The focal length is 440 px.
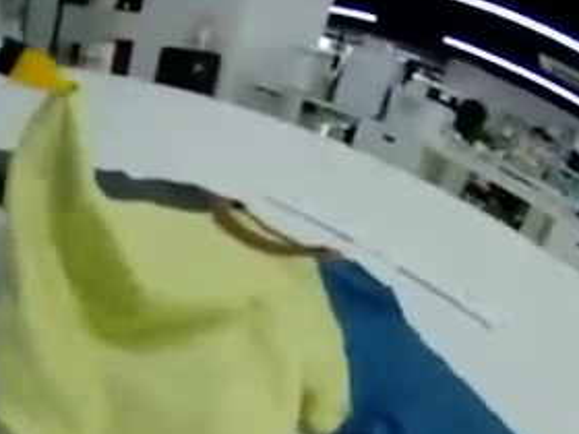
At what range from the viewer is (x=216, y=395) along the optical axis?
0.595ft

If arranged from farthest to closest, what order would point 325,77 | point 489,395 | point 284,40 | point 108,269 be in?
point 284,40
point 325,77
point 489,395
point 108,269

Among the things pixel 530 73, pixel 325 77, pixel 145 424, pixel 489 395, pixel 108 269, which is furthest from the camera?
pixel 530 73

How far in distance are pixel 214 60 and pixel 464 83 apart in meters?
4.331

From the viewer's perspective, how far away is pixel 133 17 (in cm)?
308.8

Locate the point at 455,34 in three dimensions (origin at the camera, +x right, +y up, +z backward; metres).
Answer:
(2.281, 2.675, -5.397)

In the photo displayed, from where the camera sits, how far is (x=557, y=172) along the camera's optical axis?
4951mm

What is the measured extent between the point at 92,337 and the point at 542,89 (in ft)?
21.474

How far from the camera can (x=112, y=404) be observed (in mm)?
168

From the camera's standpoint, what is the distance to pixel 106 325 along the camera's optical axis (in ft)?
0.704

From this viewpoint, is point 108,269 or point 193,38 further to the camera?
point 193,38

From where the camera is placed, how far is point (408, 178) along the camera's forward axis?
938 millimetres

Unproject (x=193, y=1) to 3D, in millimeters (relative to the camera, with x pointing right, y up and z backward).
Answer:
(-613, 1606, -2824)

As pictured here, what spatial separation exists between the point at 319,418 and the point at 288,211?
0.311 m

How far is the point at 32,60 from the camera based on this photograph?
25.5 cm

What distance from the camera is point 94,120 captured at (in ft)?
2.308

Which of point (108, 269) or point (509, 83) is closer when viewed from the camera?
point (108, 269)

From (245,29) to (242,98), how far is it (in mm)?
493

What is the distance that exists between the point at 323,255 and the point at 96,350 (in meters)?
0.227

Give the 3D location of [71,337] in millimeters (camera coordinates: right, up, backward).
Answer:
(-113, -58, -199)

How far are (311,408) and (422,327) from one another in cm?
16.8

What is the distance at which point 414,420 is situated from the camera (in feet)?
0.762

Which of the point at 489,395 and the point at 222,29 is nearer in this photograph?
the point at 489,395
